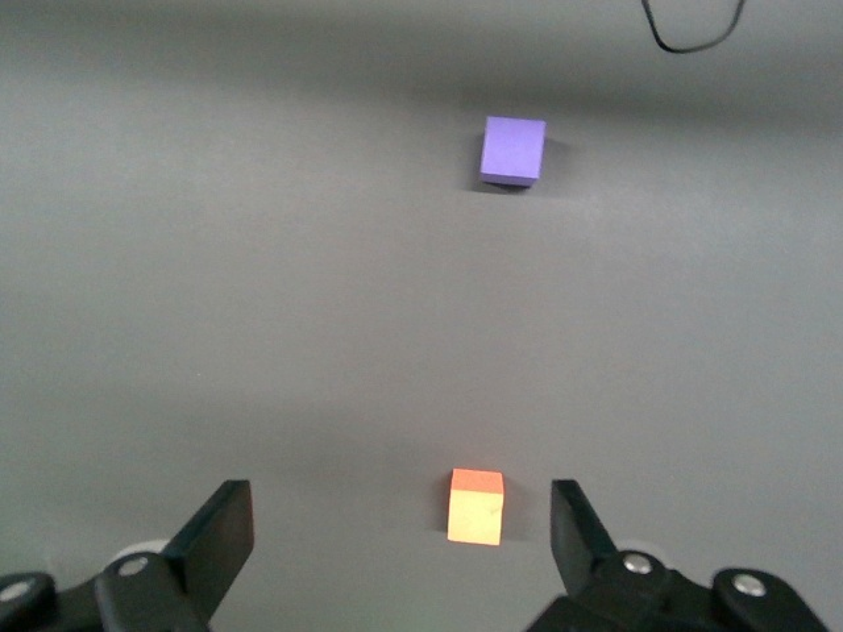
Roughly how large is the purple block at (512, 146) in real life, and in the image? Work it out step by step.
Real size: about 6.7 cm
Opposite edges: (508, 183), (516, 118)
Size in pixels = sqrt((516 - 508)^2 + (183 - 118)^2) = 65 px
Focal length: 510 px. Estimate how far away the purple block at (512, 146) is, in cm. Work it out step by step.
Depth = focal length * real size / size in pixels = 510 * 6.7 / 65 = 52.6 cm
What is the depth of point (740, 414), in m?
0.598
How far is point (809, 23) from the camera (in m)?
0.551
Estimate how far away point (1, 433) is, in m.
0.703
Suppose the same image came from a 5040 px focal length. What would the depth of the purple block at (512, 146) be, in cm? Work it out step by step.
Depth = focal length * real size / size in pixels = 5040 * 6.7 / 65 = 519.5 cm
